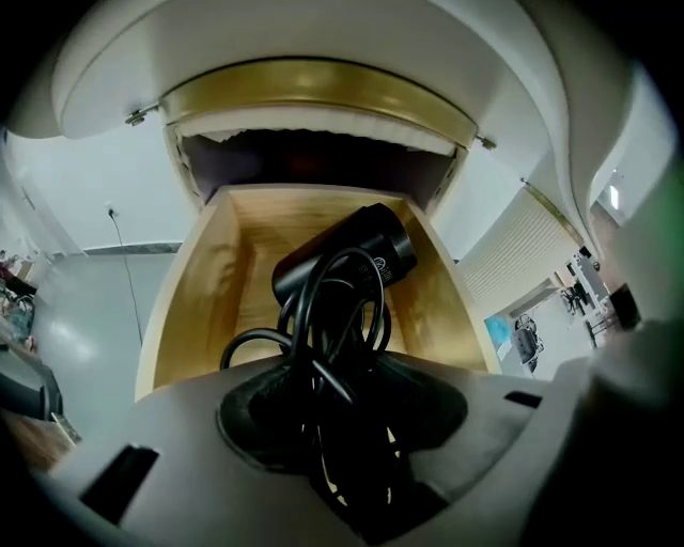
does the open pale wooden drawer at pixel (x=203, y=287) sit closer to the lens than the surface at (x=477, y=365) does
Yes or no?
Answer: no
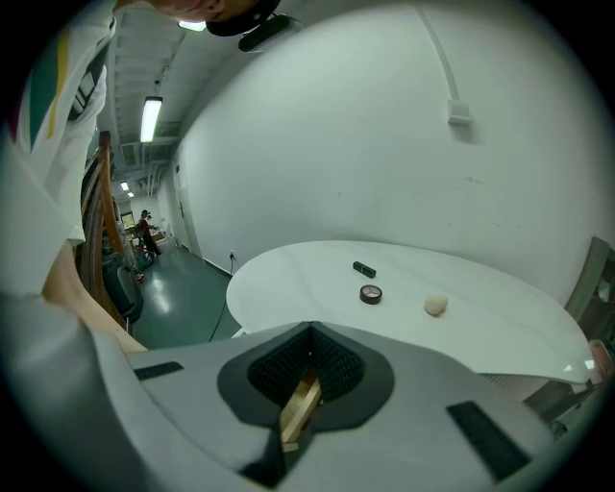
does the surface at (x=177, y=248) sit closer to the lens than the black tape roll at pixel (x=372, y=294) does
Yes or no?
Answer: no
